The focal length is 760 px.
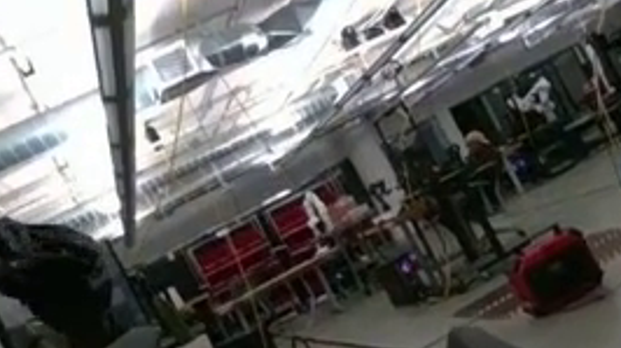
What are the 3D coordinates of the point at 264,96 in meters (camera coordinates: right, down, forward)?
(-0.348, -0.564, 5.651)

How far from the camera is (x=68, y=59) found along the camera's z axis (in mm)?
4708

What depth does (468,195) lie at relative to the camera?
5.624 meters

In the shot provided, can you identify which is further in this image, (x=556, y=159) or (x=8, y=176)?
(x=556, y=159)

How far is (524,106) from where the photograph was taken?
5742 millimetres

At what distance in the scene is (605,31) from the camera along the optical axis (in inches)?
151.35

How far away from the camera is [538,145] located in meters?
5.678

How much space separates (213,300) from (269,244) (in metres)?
0.576

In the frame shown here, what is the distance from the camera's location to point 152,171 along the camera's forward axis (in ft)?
18.026

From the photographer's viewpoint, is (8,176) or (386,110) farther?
(386,110)

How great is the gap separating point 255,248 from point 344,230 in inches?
26.19

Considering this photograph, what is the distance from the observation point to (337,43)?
5734mm

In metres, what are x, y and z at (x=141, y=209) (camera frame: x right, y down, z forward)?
(-1.244, 0.258, 5.452)

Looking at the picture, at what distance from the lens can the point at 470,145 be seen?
5682 millimetres

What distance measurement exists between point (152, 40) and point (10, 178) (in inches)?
55.03

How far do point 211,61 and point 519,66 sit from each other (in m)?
2.279

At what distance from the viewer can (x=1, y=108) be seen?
492.5 centimetres

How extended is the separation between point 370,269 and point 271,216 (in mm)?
817

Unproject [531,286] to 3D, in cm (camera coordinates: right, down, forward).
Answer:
(127.7, 65.9, 448.5)

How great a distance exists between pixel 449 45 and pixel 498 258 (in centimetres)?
160.9
